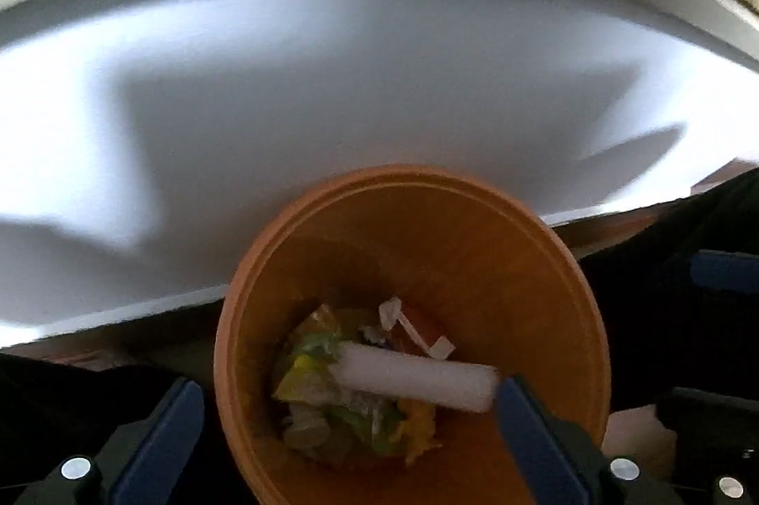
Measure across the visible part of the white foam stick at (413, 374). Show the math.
Real size ≈ 3.1 cm
Endpoints: (410, 398), (417, 356)
Apparent size = √((417 − 410)² + (398 − 356)²) = 43 px
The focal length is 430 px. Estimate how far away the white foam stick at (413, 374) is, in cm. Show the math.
Depth = focal length × real size ÷ apparent size = 430 × 3.1 ÷ 43 = 31.0 cm
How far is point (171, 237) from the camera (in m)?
0.25
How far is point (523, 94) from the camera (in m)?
0.20
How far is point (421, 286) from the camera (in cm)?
39.4
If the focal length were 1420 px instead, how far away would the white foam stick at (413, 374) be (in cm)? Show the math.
Depth = focal length × real size ÷ apparent size = 1420 × 3.1 ÷ 43 = 102.4 cm
